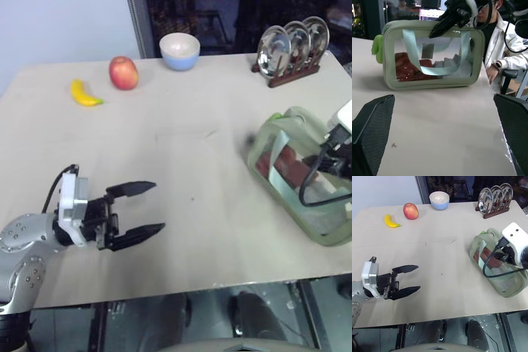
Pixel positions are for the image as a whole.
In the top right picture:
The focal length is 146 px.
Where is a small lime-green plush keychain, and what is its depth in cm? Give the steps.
Pixel: (378, 48)
Edge pixels: (376, 60), (377, 35)
Size in pixels = √((377 - 376)² + (60 - 35)²) = 25 px
Actual size ≈ 6.2 cm
Depth = focal length · actual size / size in pixels = 146 · 6.2 / 25 = 36.2 cm
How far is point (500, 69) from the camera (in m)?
0.90
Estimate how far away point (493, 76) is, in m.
0.89
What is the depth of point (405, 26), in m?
0.29
